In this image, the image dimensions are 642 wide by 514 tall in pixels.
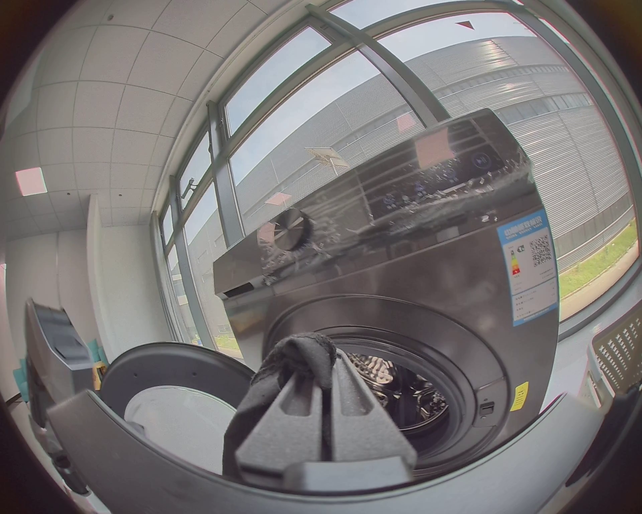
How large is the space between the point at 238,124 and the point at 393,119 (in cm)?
143.0

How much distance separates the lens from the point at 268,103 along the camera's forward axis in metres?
1.04

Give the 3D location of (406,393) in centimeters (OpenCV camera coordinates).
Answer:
(28.6, 46.6, 46.4)

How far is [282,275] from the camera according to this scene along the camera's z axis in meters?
0.26

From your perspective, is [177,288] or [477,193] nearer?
[477,193]

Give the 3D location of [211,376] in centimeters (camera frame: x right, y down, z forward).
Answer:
(-21.5, 23.3, 25.9)

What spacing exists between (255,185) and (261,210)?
0.780 ft

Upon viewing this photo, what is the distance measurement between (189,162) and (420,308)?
10.149 feet

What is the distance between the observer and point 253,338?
0.34 m

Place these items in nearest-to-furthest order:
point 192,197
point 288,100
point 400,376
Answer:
point 400,376 → point 288,100 → point 192,197

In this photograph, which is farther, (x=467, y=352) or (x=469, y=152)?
(x=467, y=352)

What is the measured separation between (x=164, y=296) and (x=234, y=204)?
2.75 meters

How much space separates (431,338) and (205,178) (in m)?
2.27

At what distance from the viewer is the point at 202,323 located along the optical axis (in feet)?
6.58

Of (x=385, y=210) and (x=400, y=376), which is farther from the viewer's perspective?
(x=400, y=376)

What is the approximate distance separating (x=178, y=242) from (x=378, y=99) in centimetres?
288.6

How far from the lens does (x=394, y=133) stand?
73.3 cm

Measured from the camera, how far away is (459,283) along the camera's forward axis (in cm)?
15.0

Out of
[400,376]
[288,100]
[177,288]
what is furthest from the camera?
[177,288]

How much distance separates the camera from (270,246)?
27.0 cm

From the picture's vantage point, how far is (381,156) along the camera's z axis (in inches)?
7.13

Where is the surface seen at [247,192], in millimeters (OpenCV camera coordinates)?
(-630, -540, 1342)

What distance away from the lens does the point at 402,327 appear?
0.631 ft
